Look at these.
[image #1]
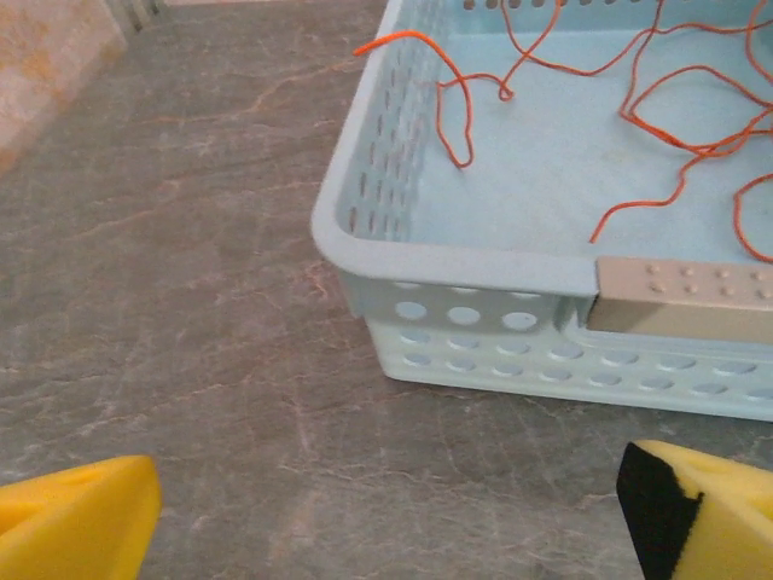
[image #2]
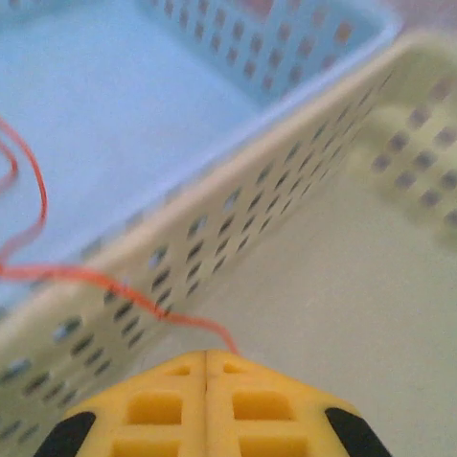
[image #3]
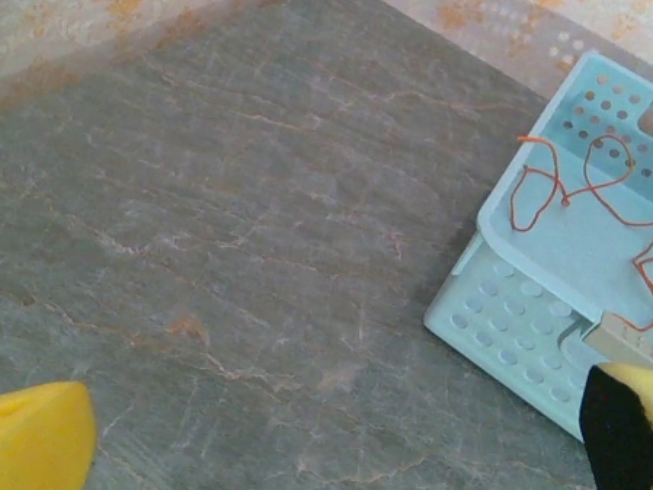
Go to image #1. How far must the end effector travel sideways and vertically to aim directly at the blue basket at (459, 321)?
right by 1.9 centimetres and up by 0.9 centimetres

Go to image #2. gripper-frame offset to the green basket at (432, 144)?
right by 10.5 centimetres, up by 3.2 centimetres and forward by 10.3 centimetres

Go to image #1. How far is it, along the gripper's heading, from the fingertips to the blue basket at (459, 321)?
4.3 centimetres

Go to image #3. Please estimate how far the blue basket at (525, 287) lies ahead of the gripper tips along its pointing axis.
14.1 centimetres

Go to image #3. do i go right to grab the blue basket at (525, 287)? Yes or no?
yes

